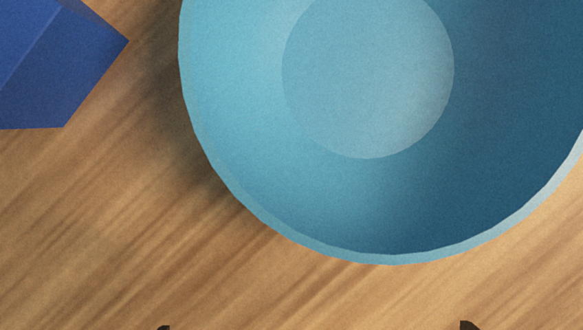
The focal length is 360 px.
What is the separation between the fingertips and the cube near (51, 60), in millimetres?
The gap is 107 millimetres.
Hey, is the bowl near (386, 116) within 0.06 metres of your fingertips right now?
no
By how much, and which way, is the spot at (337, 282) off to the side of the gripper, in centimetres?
1.1 centimetres right, approximately.
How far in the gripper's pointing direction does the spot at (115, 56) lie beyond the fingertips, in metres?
0.034 metres.
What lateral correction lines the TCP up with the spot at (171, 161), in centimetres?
Approximately 5.1 centimetres left.
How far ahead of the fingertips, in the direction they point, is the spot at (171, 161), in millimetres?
35 millimetres along the approach axis.
